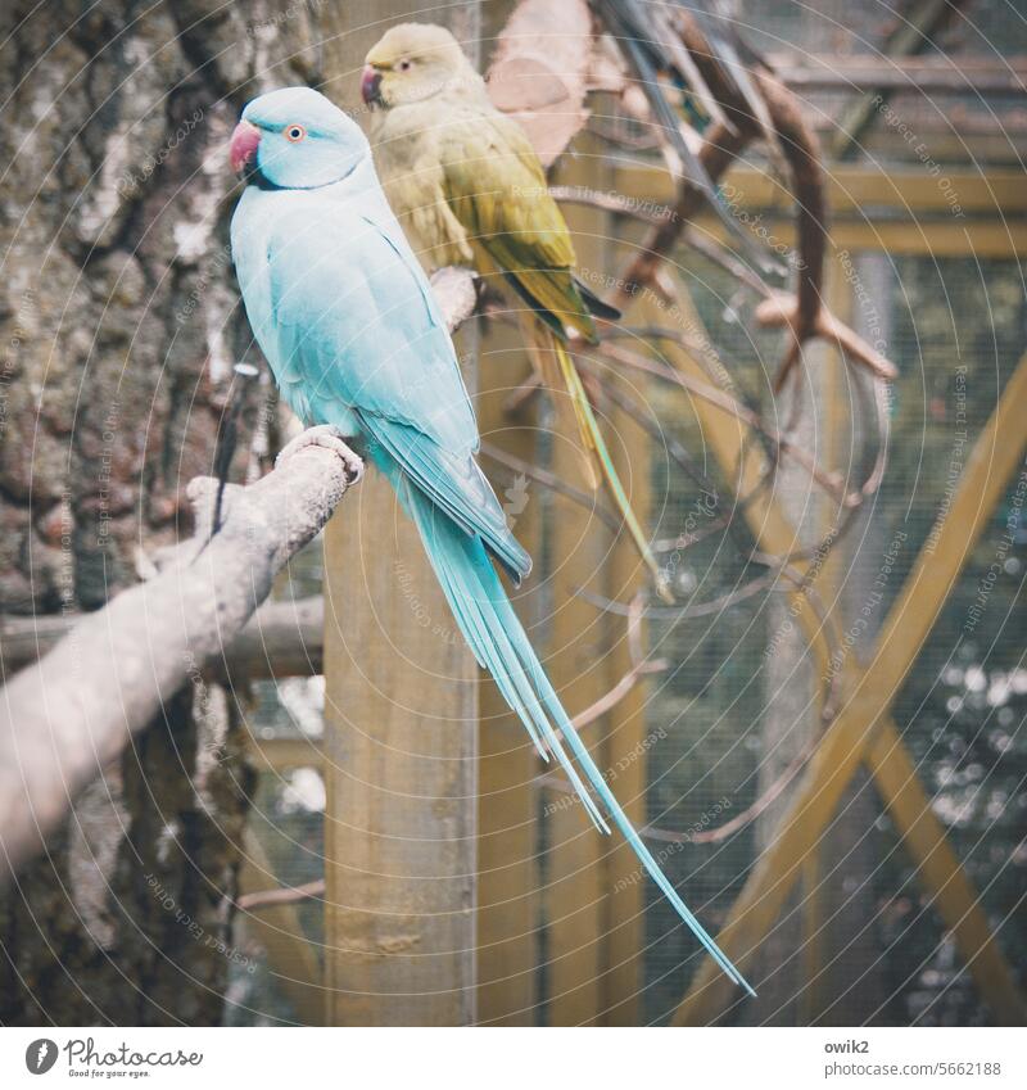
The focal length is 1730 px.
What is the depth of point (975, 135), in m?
0.768
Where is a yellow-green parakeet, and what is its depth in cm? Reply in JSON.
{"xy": [488, 216], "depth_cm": 70.2}
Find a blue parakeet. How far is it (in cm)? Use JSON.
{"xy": [392, 396], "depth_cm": 65.5}
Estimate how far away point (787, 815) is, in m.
0.789
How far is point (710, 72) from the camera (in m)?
0.722
